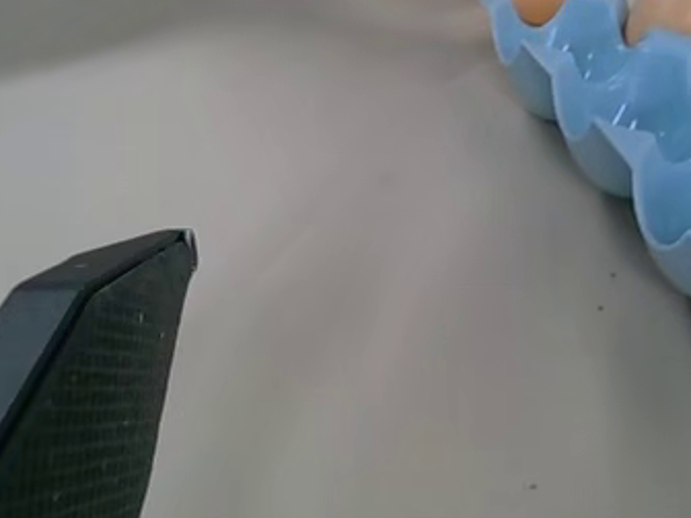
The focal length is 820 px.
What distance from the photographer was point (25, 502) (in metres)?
0.066

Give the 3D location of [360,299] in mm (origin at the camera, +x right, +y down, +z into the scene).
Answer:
(4, 10, 205)

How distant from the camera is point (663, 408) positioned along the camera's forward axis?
18.4cm

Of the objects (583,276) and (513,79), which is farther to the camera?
(513,79)

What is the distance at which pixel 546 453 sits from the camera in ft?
0.570

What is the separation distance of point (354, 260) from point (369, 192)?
3.1cm

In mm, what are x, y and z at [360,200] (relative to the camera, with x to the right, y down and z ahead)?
(5, -17, 235)

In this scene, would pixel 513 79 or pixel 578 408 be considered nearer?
pixel 578 408

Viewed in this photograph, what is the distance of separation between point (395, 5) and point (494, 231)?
15.0 cm

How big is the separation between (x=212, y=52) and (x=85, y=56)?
4.4cm

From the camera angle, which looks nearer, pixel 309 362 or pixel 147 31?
pixel 309 362

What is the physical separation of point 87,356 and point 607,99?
0.209m

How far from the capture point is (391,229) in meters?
0.226

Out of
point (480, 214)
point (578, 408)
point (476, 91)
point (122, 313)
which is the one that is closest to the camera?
point (122, 313)

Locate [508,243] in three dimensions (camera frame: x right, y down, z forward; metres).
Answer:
(0.046, -0.005, 0.226)

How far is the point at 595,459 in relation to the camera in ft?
0.567

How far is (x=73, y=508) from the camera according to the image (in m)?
0.073

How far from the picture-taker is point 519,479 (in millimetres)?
169

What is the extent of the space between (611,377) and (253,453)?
0.085m

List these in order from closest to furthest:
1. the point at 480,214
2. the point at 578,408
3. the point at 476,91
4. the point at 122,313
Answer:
the point at 122,313 < the point at 578,408 < the point at 480,214 < the point at 476,91

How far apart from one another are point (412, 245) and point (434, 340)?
35 mm

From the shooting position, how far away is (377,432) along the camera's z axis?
6.93 inches

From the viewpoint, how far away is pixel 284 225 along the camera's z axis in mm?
225
